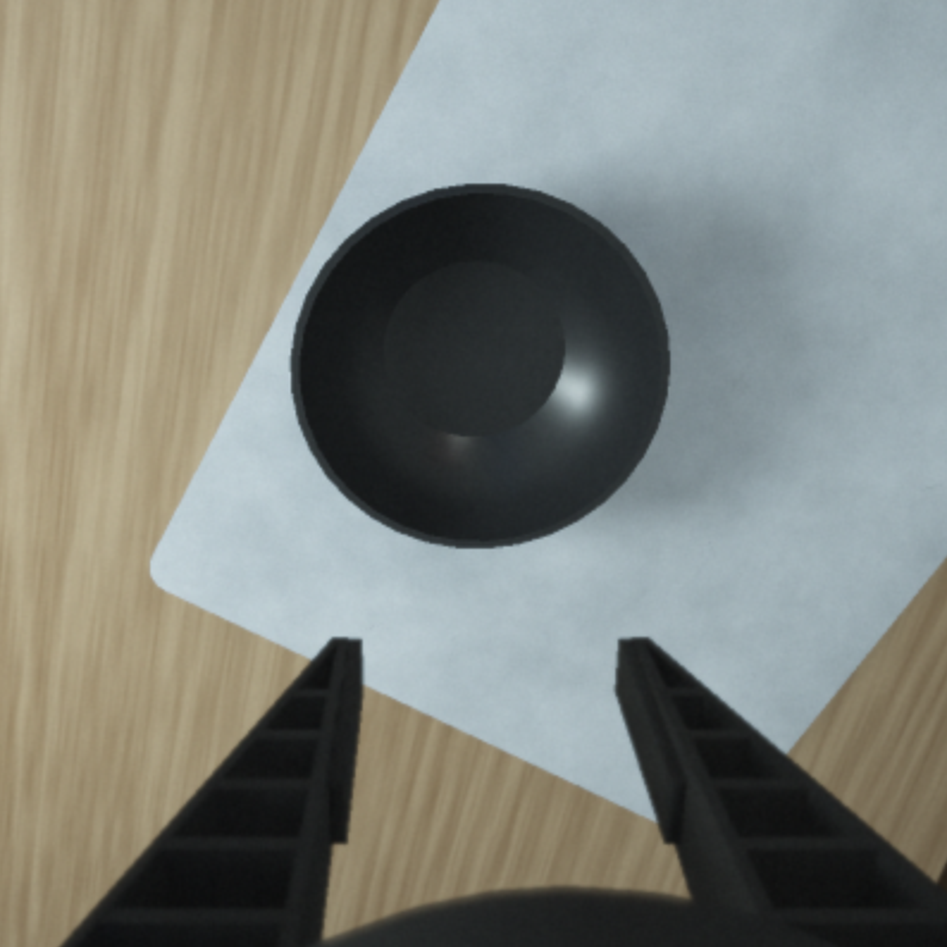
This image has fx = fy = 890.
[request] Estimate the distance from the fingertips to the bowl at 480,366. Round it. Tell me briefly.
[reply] About 19 cm from the bowl at 480,366.
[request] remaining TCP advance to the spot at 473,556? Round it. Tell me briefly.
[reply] 19 cm more.
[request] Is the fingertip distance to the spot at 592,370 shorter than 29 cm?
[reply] yes
